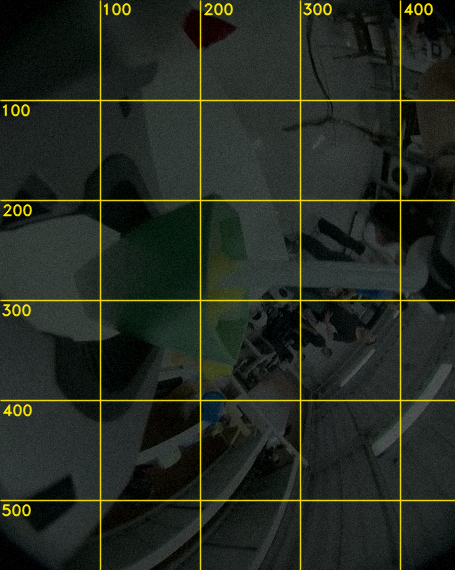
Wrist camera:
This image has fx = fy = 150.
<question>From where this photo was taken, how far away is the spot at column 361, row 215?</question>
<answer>Approximately 3.0 metres</answer>
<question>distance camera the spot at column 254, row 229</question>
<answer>Approximately 0.3 metres</answer>
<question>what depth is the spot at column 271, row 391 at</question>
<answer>Approximately 2.1 metres</answer>
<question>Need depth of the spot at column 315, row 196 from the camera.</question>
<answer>Approximately 1.8 metres</answer>
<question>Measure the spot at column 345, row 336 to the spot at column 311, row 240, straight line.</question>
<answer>Approximately 1.5 metres</answer>
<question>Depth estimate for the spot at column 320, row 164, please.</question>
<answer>Approximately 1.4 metres</answer>
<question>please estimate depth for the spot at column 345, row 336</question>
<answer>Approximately 1.8 metres</answer>
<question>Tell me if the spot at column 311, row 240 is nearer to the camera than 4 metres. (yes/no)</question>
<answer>Yes</answer>
